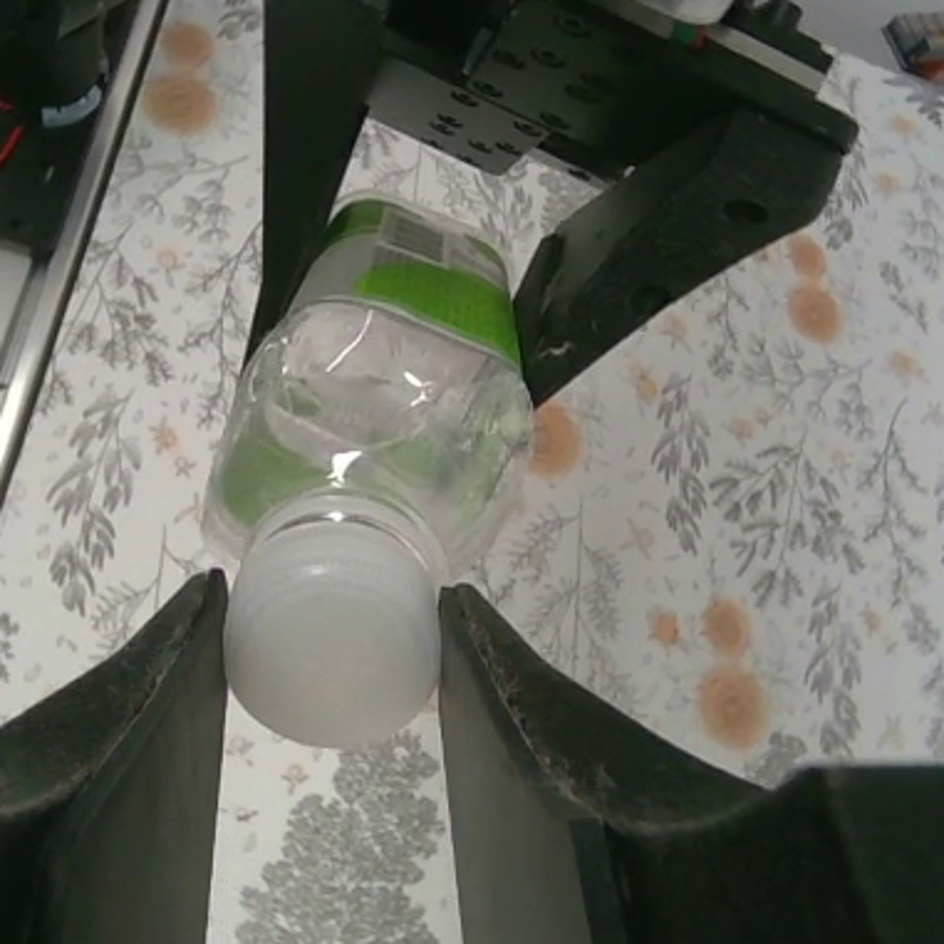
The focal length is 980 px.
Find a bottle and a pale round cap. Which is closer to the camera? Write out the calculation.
Bottle: pixel (372, 457), depth ≈ 16.7 cm
Pale round cap: pixel (333, 628), depth ≈ 14.3 cm
Compare the depths: 14.3 < 16.7
Closer to the camera: pale round cap
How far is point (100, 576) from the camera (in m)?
0.441
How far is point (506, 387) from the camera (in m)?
0.182
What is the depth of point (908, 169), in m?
0.677
